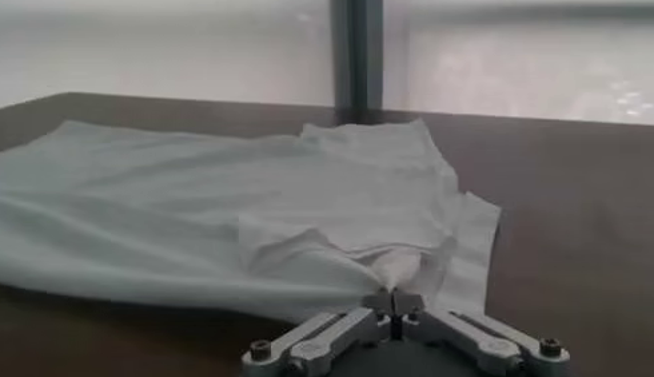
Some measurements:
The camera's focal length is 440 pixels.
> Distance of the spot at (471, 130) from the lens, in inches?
Roughly 25 in.
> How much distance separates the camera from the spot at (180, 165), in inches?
Roughly 21 in.
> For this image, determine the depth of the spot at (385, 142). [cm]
Roughly 56 cm.
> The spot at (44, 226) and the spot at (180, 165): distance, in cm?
Roughly 17 cm.
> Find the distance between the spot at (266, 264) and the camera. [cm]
Roughly 30 cm.
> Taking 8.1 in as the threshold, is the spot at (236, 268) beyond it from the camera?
Yes.
